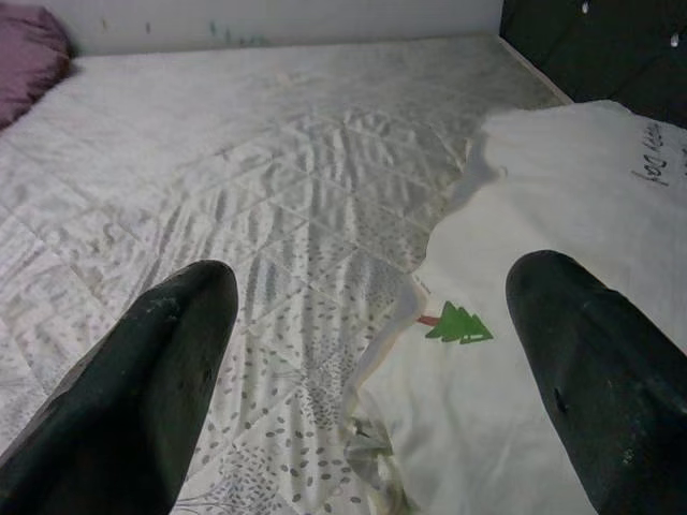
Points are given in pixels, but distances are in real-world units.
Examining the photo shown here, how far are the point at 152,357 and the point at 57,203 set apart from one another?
0.81 m

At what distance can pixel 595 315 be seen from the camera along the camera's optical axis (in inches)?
2.83

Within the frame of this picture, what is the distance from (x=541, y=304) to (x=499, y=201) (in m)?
0.36

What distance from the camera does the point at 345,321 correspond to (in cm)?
51.6

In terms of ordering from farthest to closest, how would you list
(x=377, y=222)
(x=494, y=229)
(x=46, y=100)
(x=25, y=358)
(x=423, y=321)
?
(x=46, y=100)
(x=377, y=222)
(x=25, y=358)
(x=494, y=229)
(x=423, y=321)

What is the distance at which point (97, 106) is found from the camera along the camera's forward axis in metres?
1.00

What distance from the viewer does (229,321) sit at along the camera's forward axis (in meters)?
0.10

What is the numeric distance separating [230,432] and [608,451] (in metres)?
0.41

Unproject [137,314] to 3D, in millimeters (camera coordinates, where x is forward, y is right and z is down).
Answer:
(70, -34, 9)

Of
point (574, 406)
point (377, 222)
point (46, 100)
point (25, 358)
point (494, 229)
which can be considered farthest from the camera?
point (46, 100)

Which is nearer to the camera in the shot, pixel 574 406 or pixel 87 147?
pixel 574 406

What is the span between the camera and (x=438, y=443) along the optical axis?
302mm

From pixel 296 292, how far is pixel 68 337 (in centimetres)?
27.2

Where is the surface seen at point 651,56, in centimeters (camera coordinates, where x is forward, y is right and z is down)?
(70.7, 49.4, -32.6)

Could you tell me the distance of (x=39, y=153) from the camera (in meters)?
0.85

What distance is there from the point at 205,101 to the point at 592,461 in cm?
107.2

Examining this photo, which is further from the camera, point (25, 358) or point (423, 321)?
point (25, 358)

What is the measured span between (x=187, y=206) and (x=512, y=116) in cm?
51.1

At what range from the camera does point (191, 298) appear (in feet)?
0.25

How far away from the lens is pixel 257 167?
2.549 feet

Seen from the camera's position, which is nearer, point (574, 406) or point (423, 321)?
point (574, 406)

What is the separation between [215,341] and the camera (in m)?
0.09

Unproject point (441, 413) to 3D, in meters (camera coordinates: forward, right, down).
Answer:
(0.305, 0.066, 0.109)
